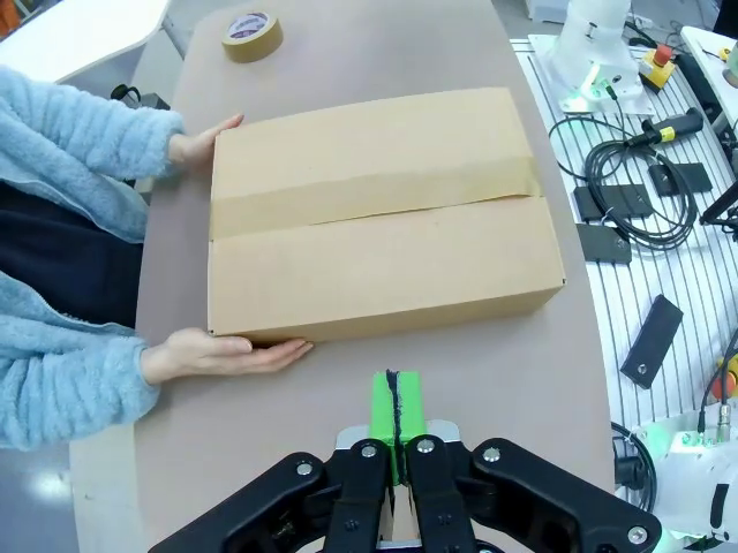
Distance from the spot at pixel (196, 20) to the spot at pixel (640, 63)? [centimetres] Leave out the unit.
254.0
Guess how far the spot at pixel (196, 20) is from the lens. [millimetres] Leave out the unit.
2150
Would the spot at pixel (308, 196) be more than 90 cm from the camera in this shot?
No
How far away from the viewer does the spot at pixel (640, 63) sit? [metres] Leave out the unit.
0.682
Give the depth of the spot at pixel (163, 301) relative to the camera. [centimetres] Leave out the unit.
52.2
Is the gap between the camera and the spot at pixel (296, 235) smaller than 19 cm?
No
